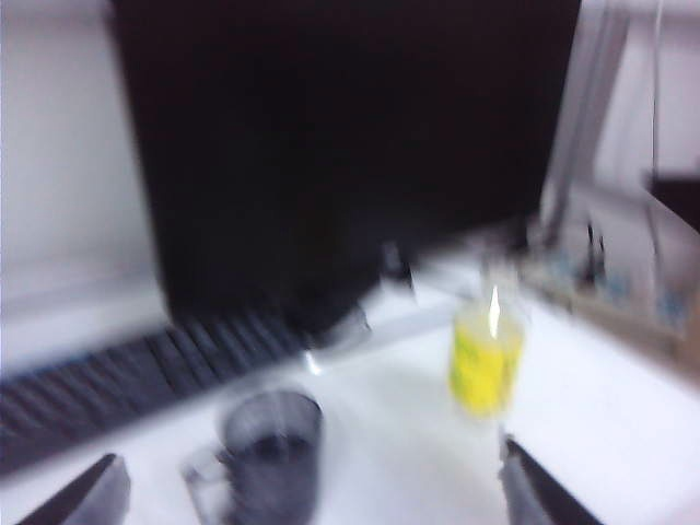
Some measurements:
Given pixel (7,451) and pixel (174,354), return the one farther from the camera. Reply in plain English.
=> Seen from the camera, of pixel (7,451) and pixel (174,354) the further one is pixel (174,354).
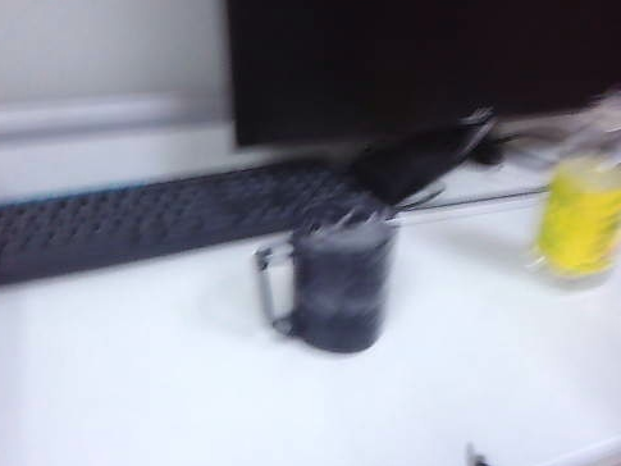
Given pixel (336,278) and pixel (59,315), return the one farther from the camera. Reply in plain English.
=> Seen from the camera, of pixel (336,278) and pixel (59,315) the further one is pixel (59,315).
